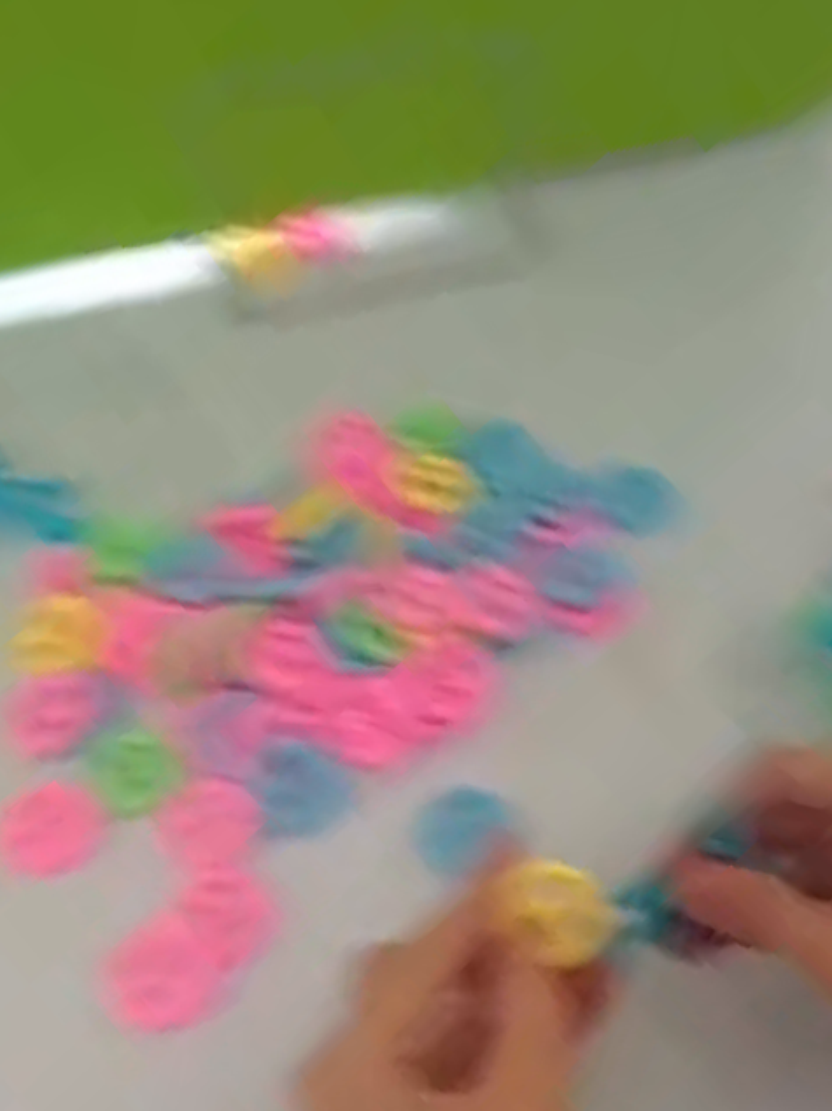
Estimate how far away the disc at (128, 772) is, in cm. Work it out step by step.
Edge pixels: (100, 735), (161, 803)
Real size ≈ 3.0 cm
Apparent size = √((161 − 100)² + (803 − 735)²) = 91 px
Focal length ≈ 1270 px
Depth = focal length × real size ÷ apparent size = 1270 × 3.0 ÷ 91 = 41.9 cm
